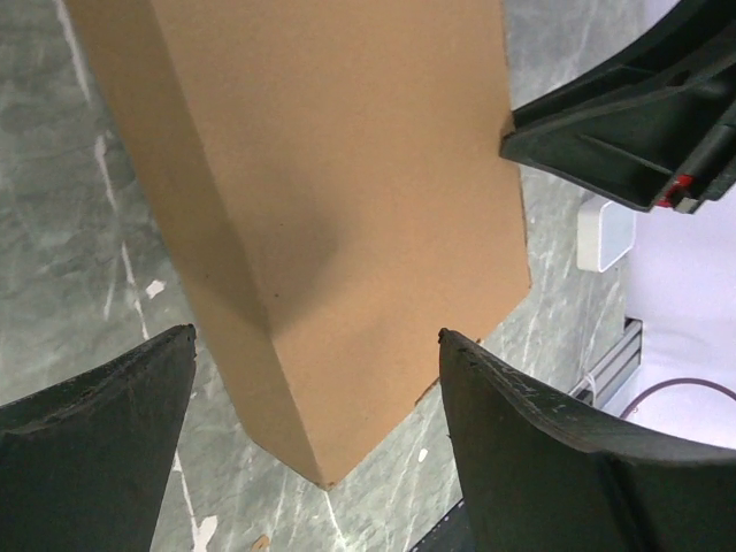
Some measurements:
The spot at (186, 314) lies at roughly 21.5 cm from the camera.
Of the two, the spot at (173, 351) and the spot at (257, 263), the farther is the spot at (257, 263).
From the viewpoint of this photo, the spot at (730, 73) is 21.6 cm away.
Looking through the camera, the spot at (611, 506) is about 5.8 cm away.
